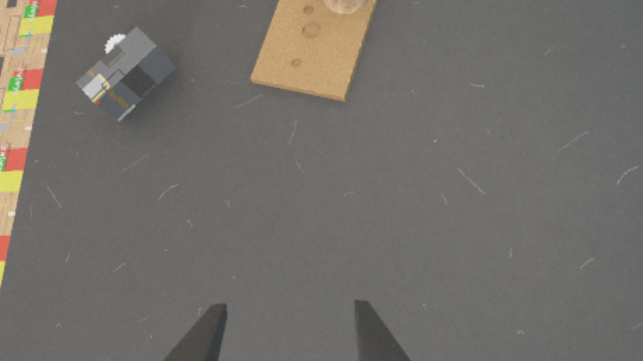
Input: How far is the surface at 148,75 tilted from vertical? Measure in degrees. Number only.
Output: 0
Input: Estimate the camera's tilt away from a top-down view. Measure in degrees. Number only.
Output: 20
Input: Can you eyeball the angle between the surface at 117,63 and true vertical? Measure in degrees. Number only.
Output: 90
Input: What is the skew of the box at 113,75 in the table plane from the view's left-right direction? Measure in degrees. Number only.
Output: 44
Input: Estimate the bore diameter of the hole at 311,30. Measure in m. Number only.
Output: 0.02
